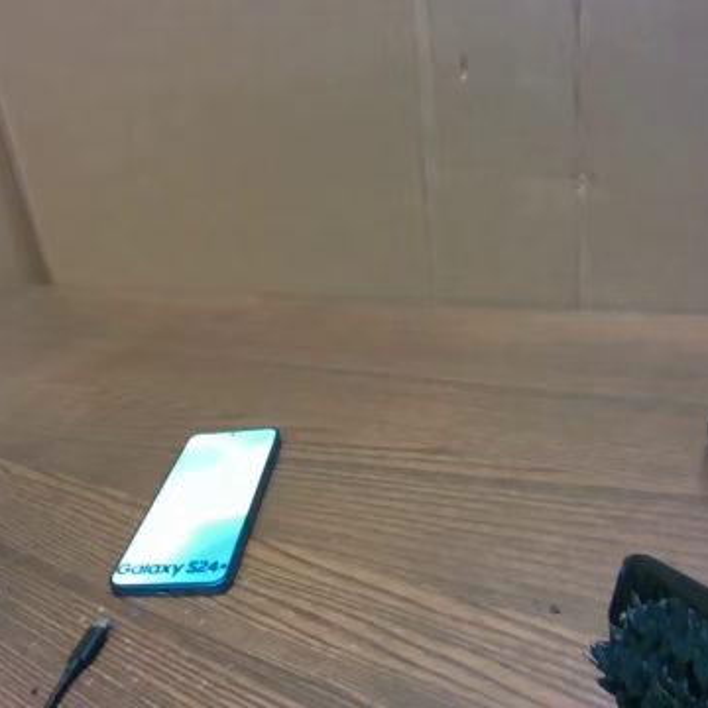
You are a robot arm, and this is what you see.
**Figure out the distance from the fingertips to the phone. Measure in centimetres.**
30.5

